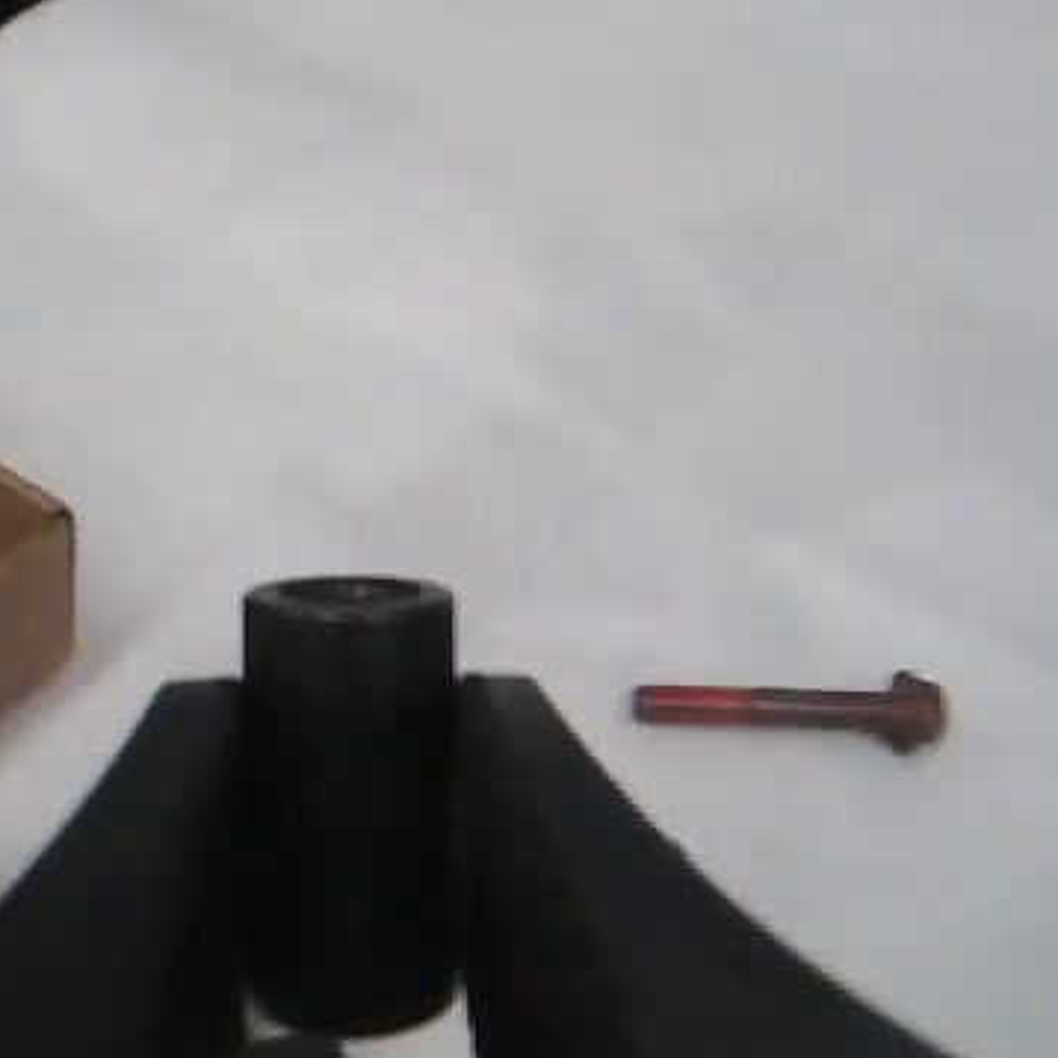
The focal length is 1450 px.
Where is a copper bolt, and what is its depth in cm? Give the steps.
Location: (905, 716)
Opposite edges: (633, 712), (947, 712)
Apparent size = 947 - 633 = 314 px
True size ~ 7.9 cm
Depth = focal length * true size / apparent size = 1450 * 7.9 / 314 = 36.5 cm
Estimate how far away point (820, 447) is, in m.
0.47
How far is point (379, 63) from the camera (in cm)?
62.7
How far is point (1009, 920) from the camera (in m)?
0.34
